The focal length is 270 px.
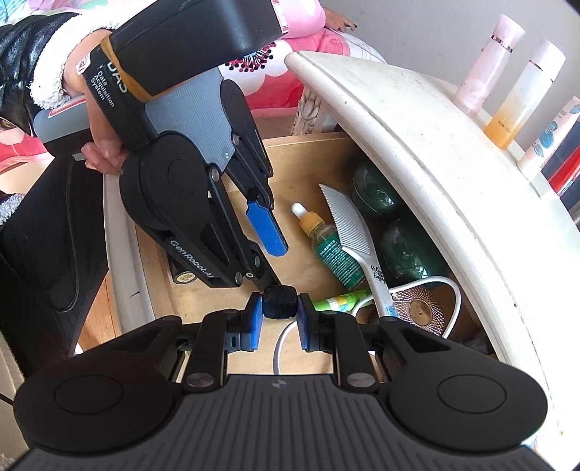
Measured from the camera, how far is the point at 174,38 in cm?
6.3

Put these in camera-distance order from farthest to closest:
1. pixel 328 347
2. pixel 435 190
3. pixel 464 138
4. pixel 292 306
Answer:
pixel 464 138
pixel 435 190
pixel 292 306
pixel 328 347

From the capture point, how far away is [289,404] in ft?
0.160

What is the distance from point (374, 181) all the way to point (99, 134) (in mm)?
247

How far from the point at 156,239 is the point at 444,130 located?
0.890 ft

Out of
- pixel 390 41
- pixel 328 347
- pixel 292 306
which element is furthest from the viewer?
pixel 390 41

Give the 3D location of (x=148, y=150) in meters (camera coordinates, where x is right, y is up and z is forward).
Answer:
(-0.055, 0.034, 0.092)

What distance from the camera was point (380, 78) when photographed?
268 mm

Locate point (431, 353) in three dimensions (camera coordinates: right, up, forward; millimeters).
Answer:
(38, -31, 61)

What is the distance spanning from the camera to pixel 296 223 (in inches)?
10.81

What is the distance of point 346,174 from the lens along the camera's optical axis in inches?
12.83

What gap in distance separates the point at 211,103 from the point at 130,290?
0.110 meters

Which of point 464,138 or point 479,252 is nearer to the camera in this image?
point 479,252

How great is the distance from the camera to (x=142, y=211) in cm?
9.4

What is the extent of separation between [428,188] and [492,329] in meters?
0.106

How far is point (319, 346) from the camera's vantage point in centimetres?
9.6

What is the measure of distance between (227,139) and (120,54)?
9.1cm

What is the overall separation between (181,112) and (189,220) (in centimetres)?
5.1

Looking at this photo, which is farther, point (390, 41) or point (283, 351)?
point (390, 41)

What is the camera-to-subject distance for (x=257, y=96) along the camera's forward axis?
0.619m

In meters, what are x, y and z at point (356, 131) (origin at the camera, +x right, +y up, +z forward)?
(0.054, 0.083, 0.203)

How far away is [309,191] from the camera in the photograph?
30.0cm

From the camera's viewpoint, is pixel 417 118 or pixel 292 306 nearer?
pixel 292 306
